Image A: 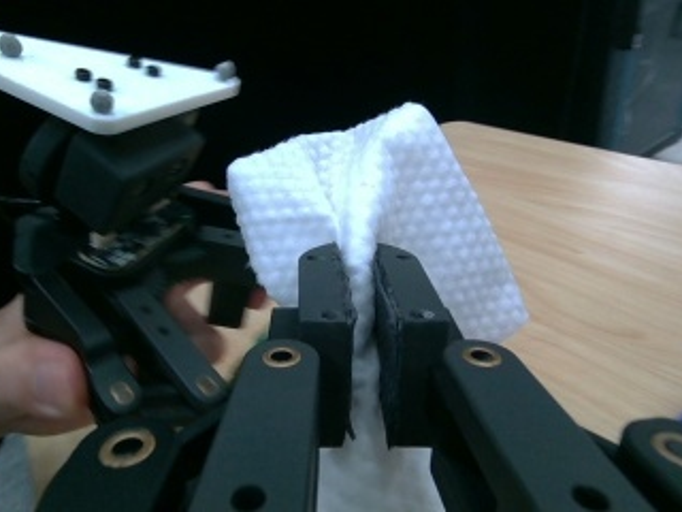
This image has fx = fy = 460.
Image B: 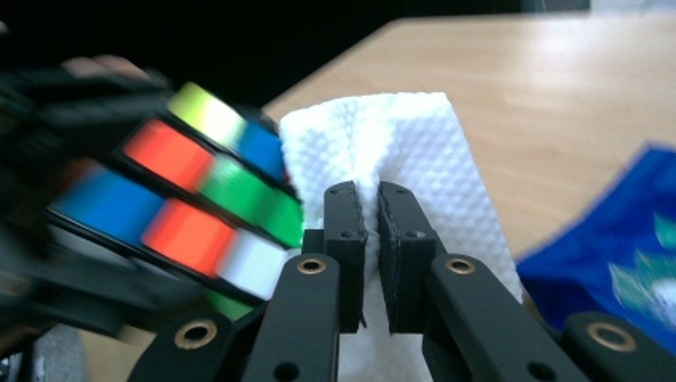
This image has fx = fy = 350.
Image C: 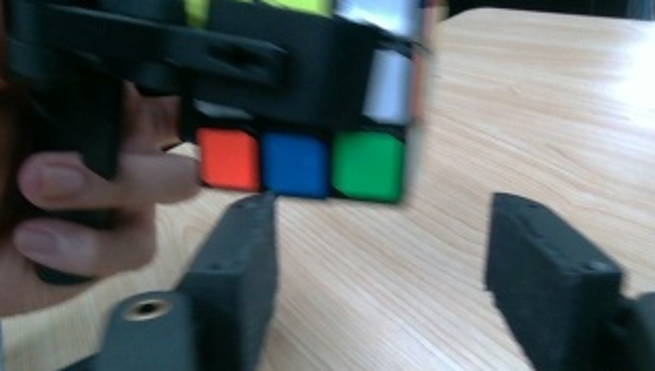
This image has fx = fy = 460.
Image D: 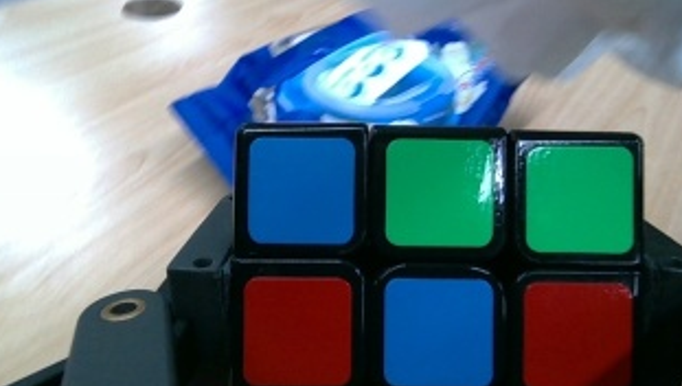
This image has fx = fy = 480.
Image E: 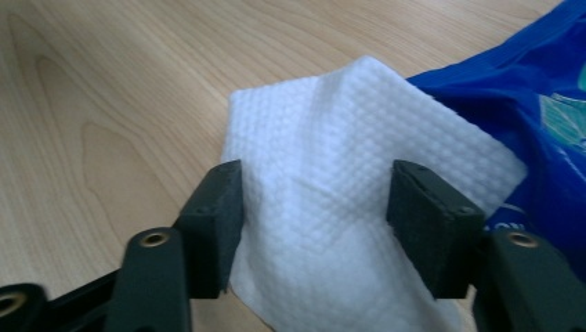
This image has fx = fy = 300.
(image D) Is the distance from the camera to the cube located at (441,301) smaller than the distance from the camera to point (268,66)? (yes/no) Yes.
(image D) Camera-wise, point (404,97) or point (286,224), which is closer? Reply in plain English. For point (404,97) versus point (286,224), closer to the camera is point (286,224).
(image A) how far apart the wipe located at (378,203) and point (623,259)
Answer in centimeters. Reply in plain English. The distance of the wipe located at (378,203) from point (623,259) is about 33.0 centimeters.
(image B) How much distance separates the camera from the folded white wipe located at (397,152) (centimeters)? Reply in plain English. The folded white wipe located at (397,152) sits 10.8 centimeters from the camera.
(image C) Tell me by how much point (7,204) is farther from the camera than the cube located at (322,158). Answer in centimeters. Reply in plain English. Seen from the camera, point (7,204) lies further off than the cube located at (322,158) by about 6.9 centimeters.
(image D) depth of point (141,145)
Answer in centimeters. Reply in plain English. In camera coordinates, point (141,145) has a depth of 29.1 centimeters.
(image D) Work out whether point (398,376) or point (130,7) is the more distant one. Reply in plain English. Checking point (398,376) against point (130,7), the farther from the camera turns out to be point (130,7).
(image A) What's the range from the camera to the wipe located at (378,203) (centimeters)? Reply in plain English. Judging by eye, the wipe located at (378,203) is 10.6 centimeters from the camera.
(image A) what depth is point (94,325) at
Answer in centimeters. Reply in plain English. The camera depth at point (94,325) is 12.7 centimeters.
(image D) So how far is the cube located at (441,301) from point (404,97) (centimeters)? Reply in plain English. The straight-line distance between the cube located at (441,301) and point (404,97) is 21.4 centimeters.
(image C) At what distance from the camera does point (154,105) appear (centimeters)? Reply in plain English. The camera sees point (154,105) at a depth of 17.7 centimeters.
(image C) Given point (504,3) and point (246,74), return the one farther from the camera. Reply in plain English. Seen from the camera, of point (504,3) and point (246,74) the further one is point (504,3).
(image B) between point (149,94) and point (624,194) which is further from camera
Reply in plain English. Measured from the camera, the farther of point (149,94) and point (624,194) is point (624,194).
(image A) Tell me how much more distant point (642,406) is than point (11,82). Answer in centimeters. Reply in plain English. Subtracting the depth of point (11,82) from that of point (642,406) gives 14.9 centimeters.
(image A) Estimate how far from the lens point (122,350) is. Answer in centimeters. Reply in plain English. The depth of point (122,350) is 13.7 centimeters.
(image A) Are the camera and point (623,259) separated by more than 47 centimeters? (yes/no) No.
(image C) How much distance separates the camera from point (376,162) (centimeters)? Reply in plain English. The z-distance from the camera to point (376,162) is 8.6 centimeters.
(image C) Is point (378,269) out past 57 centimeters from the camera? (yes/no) No.
